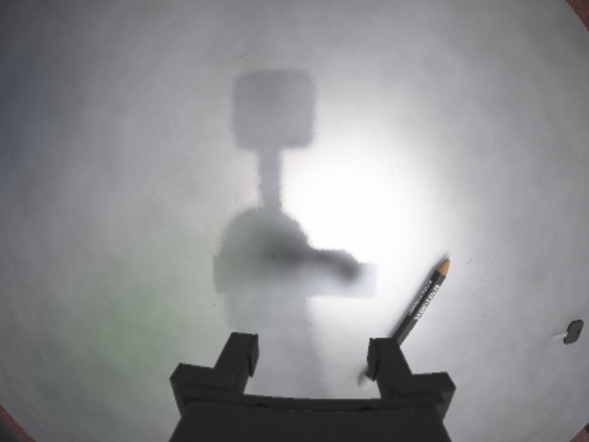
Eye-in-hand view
I'm teleoperating. How do I nudge the gripper in its own frame to get to the key at (570, 332)? (Unit: centimetres) -> right by 26.6; down by 5.3; forward by 5.9
How far do the fingertips need to slide left or right to match up with the pencil at (414, 313)? (Unit: centimetres) -> right by 7.0
Work out how far left or right the point at (500, 381) is from the claw. (Unit: centimetres) -> right by 18.4
how much sideways and how much vertical for the gripper to target the point at (560, 327)
(Unit: centimetres) -> right by 24.7; down by 4.5
To center the point at (75, 388) on the gripper's axis, what sideways and vertical motion is required? (Unit: centimetres) -> left by 28.1; down by 13.4
